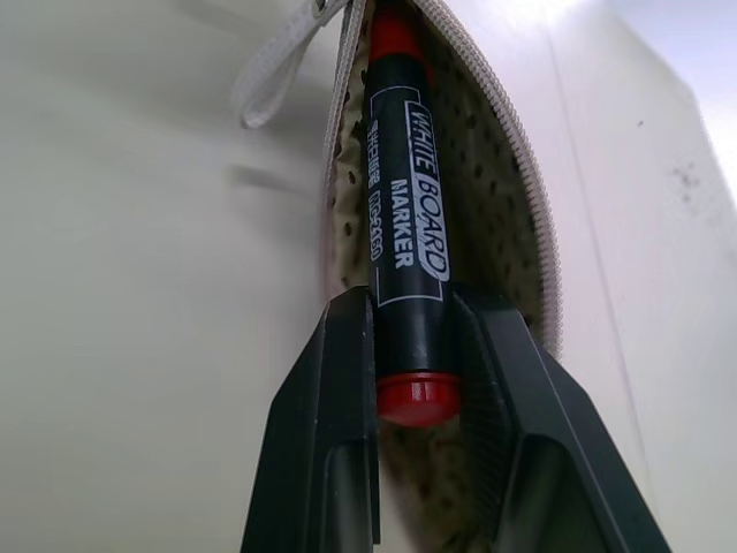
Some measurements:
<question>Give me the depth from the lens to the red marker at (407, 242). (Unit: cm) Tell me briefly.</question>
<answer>9.6 cm.</answer>
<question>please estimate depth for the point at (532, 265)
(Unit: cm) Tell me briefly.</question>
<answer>About 12.0 cm.</answer>
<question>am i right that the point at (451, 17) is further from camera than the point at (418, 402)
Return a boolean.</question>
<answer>True</answer>
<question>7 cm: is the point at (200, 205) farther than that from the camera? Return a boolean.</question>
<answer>True</answer>
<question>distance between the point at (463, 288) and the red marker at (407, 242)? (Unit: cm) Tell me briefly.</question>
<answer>Estimated: 1.5 cm.</answer>
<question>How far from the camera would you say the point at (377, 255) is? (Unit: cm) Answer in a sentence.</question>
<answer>The depth is 9.9 cm.</answer>
